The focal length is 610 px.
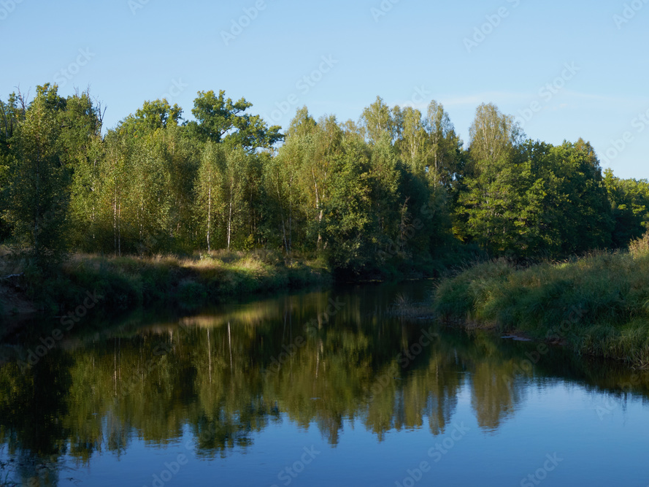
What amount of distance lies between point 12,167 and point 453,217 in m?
44.9

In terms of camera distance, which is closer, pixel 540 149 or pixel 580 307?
pixel 580 307

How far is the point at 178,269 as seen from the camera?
3569 cm

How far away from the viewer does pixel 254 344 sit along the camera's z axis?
1960cm

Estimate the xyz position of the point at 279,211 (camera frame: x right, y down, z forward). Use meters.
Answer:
(-3.62, -2.57, 48.62)

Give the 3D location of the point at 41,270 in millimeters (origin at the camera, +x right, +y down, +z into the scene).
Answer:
(-11896, 1138, 25789)

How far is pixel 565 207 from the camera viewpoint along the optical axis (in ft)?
201

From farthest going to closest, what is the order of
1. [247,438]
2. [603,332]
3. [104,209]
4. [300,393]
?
[104,209]
[603,332]
[300,393]
[247,438]

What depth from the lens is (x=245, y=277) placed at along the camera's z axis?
38145 mm

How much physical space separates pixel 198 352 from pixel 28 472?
386 inches

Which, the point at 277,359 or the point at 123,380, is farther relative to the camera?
the point at 277,359

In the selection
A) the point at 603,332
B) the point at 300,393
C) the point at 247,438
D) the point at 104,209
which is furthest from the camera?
the point at 104,209

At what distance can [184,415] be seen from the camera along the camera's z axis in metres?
11.4

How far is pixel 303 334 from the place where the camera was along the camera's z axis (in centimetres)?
2141

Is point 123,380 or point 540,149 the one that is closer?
point 123,380

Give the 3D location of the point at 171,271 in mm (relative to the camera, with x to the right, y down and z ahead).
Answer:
(-8773, 1596, 35069)

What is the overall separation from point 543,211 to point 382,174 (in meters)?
19.2

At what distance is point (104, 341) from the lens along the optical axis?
20017mm

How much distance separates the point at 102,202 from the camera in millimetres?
36823

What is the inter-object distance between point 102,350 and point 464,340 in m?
11.2

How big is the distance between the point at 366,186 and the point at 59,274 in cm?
2646

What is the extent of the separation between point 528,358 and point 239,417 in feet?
28.1

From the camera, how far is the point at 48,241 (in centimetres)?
2588
